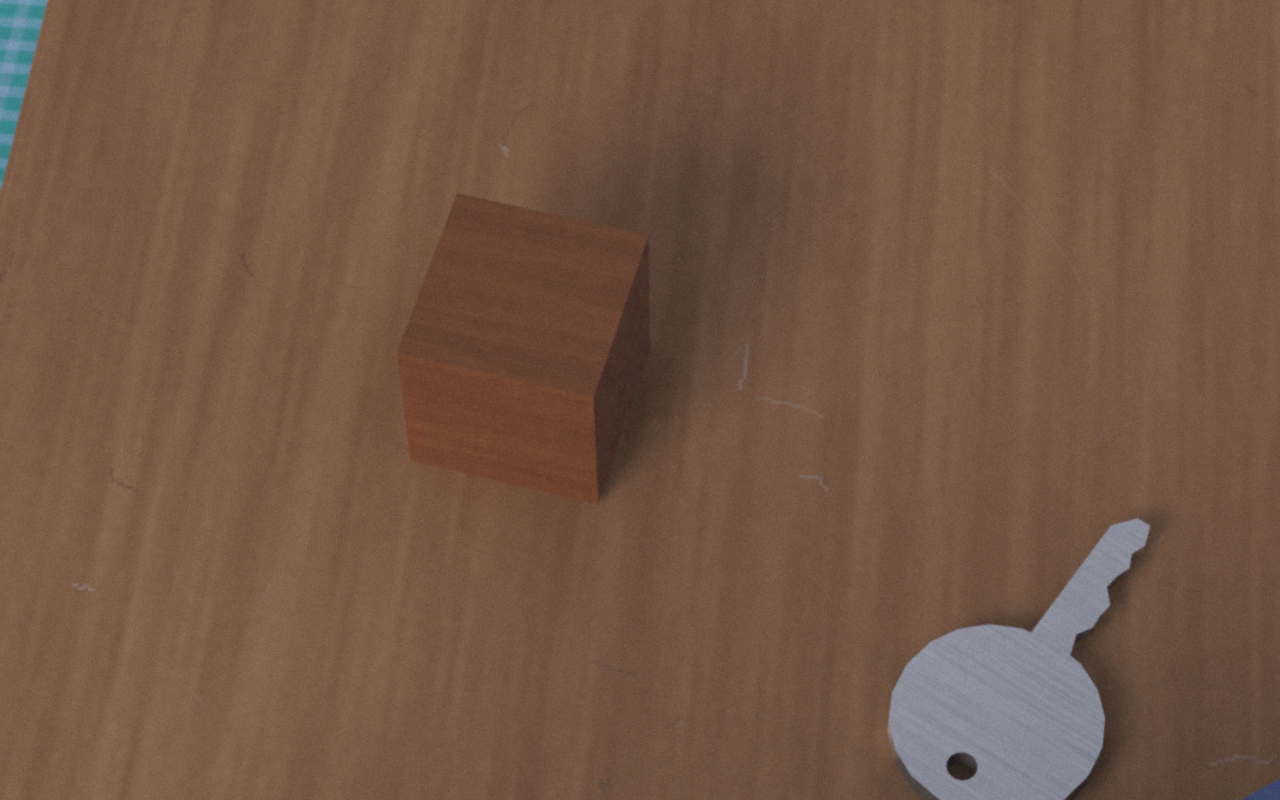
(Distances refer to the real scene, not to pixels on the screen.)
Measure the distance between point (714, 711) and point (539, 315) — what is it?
5.6 cm

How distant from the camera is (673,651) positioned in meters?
0.437

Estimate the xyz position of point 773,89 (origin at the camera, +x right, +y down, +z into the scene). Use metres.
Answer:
(0.020, -0.046, 0.487)

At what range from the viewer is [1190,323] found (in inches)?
18.27

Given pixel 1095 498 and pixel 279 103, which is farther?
pixel 279 103

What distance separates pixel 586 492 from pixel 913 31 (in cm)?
9.4

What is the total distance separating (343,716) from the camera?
43.2 cm

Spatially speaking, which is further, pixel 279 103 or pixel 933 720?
pixel 279 103

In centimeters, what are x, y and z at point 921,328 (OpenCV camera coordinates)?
(3.9, -1.0, 46.4)

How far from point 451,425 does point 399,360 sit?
0.015 metres

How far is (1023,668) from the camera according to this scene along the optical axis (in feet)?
1.414

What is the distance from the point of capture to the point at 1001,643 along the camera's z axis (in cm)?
43.3

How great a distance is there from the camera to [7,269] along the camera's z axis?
471 millimetres

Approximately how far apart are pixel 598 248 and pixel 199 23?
0.294 ft

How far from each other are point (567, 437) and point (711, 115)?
0.070 metres

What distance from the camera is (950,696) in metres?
0.429

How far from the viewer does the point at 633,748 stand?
1.408 feet

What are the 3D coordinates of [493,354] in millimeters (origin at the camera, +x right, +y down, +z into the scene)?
(-19, -6, 430)

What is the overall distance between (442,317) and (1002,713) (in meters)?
0.089

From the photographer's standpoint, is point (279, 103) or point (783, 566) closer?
point (783, 566)

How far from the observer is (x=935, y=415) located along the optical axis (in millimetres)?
456
